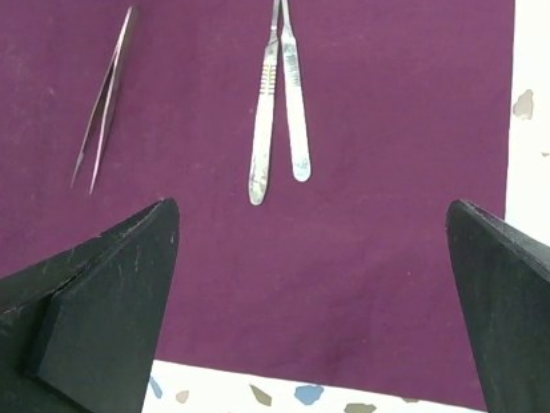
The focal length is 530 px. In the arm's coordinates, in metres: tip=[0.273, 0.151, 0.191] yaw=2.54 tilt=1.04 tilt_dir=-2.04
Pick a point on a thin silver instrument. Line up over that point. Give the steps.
Thin silver instrument: pixel (260, 159)
Spot straight below the gripper: (376, 222)
Error right in the image ≈ -0.073 m
Error up in the image ≈ 0.040 m
Image right, in the arm's axes = (cos(yaw), sin(yaw)) = (cos(2.54), sin(2.54)) = (-0.824, 0.566)
Image up, in the arm's axes = (-sin(yaw), cos(yaw)) = (-0.566, -0.824)
Move = error right × image right + error up × image up = -0.073 × (-0.824, 0.566) + 0.040 × (-0.566, -0.824) = (0.038, -0.074) m
New position = tip + move = (0.273, 0.151) + (0.038, -0.074) = (0.311, 0.077) m
Length of the move = √(0.038² + (-0.074)²) = 0.083 m
Already lined up (within 0.02 m)? 0.083 ≥ 0.02, so no
